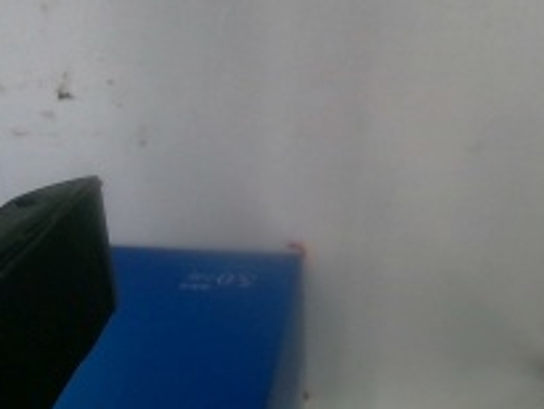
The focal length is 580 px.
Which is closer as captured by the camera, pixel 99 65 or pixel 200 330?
pixel 200 330

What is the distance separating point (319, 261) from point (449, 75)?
0.12 metres

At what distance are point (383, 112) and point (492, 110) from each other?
1.99 inches

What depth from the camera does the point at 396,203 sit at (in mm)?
283

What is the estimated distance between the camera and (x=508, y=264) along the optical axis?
0.941 feet

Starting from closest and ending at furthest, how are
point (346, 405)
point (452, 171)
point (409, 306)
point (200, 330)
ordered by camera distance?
point (200, 330), point (452, 171), point (409, 306), point (346, 405)

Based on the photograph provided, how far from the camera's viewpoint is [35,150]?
0.985 feet

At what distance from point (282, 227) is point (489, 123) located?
11.4cm

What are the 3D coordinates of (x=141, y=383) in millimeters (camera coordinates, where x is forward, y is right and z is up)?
(221, -47, -66)

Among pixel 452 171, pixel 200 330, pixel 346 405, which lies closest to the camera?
pixel 200 330

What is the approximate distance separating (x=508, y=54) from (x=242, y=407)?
18.4cm

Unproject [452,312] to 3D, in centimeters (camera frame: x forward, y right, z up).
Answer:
(30.3, 9.7, -5.8)

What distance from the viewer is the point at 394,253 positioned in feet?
0.96

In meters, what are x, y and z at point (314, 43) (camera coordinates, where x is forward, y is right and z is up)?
(0.257, 0.019, 0.073)

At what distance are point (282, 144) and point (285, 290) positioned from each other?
2.73 inches

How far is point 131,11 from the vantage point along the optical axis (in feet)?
0.87

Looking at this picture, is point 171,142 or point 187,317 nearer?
point 187,317

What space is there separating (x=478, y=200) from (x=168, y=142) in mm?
155

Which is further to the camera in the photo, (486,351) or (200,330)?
(486,351)

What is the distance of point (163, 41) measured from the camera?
26.8cm

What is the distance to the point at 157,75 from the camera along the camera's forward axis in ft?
0.90

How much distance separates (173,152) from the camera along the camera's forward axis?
290 millimetres

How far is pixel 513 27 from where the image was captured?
24.1cm
